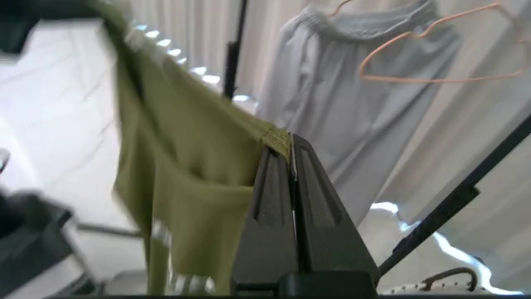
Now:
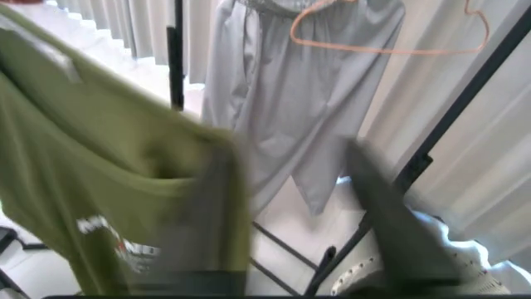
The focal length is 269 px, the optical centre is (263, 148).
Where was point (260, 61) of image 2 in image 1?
[314, 80]
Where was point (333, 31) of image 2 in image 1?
[386, 58]
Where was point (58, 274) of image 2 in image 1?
[104, 254]
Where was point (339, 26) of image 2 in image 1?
[393, 53]
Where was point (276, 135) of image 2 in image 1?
[319, 151]
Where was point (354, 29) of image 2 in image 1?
[407, 57]
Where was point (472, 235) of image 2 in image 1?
[520, 285]
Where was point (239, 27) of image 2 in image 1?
[299, 48]
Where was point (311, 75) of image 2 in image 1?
[360, 97]
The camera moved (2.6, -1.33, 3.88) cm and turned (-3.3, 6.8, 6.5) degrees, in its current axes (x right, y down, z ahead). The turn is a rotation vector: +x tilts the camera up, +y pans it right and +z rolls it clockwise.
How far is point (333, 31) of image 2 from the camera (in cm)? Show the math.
In image 1: (386, 58)
Lens distortion: small
With the camera's turn undone = (386, 58) rotated by (3.3, -6.8, -6.5) degrees = (340, 33)
Shift in x = 340 - 333 = 7 px, too small to triangulate
Estimated depth ≈ 53.9 cm
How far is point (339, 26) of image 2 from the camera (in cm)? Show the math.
In image 1: (393, 53)
Lens distortion: small
With the camera's turn undone = (393, 53) rotated by (3.3, -6.8, -6.5) degrees = (346, 28)
Shift in x = 346 - 339 = 7 px, too small to triangulate
Estimated depth ≈ 53.6 cm
